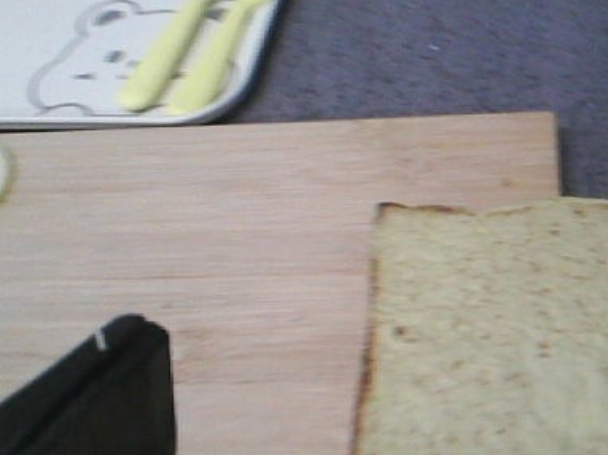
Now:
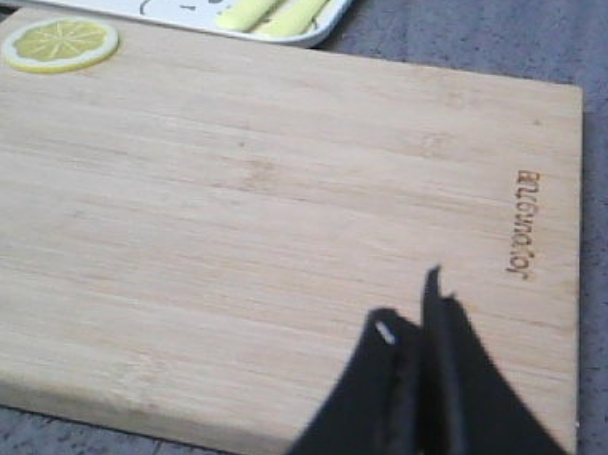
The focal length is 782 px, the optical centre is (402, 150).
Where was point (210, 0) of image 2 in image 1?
[110, 58]
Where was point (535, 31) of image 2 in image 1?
[490, 13]
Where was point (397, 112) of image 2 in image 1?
[340, 207]
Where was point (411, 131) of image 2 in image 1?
[360, 234]
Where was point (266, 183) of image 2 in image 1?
[202, 362]
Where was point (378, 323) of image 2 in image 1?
on the gripper
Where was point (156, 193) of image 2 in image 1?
hidden
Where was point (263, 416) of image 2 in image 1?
out of view
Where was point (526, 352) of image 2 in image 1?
out of view
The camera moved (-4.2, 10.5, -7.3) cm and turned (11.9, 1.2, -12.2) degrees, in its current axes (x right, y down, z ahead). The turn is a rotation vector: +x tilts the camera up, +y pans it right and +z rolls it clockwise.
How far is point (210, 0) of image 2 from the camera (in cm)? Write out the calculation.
In image 1: (110, 58)
Lens distortion: small
Corrected for the turn = (110, 58) rotated by (-11.9, -1.2, 12.2) degrees = (103, 158)
Shift in y = 158 - 0 = 158 px
Pixels from centre = 158 - 150 = 8 px
Depth = (focal length × move down - pixels from centre × move ahead) / shift = (782 × 10.5 - 8 × (-7.3)) / 158 = (8211 - (-58.4)) / 158 = 8269.4 / 158 = 52.3 cm
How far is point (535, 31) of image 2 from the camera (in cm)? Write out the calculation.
In image 1: (490, 13)
Lens distortion: small
Corrected for the turn = (490, 13) rotated by (-11.9, -1.2, 12.2) degrees = (482, 195)
Shift in y = 195 - 31 = 164 px
Pixels from centre = 195 - 150 = 45 px
Depth = (focal length × move down - pixels from centre × move ahead) / shift = (782 × 10.5 - 45 × (-7.3)) / 164 = (8211 - (-328.5)) / 164 = 8539.5 / 164 = 52.1 cm
